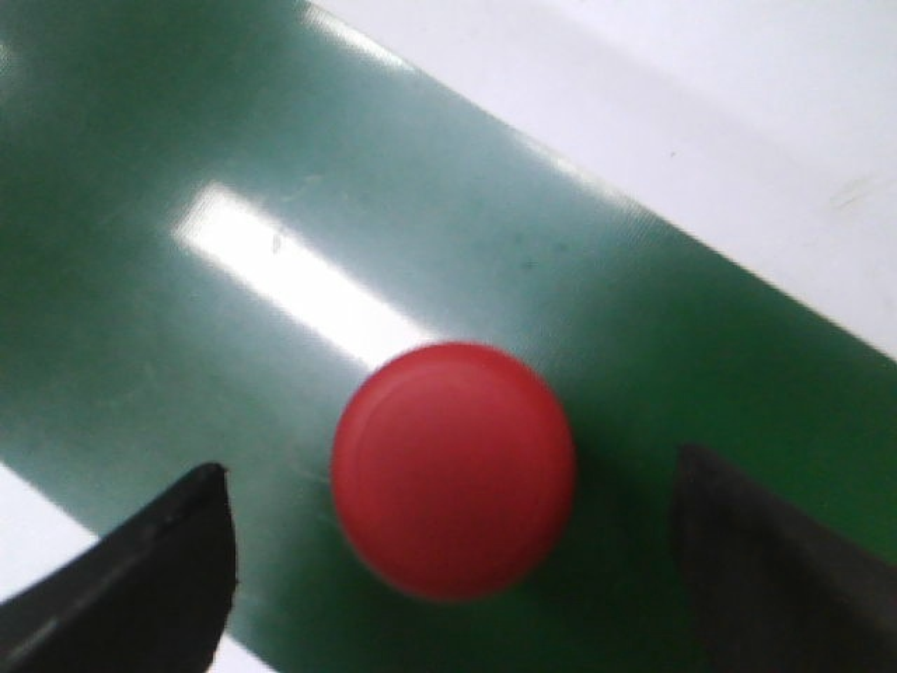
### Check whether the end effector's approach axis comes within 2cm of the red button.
Yes

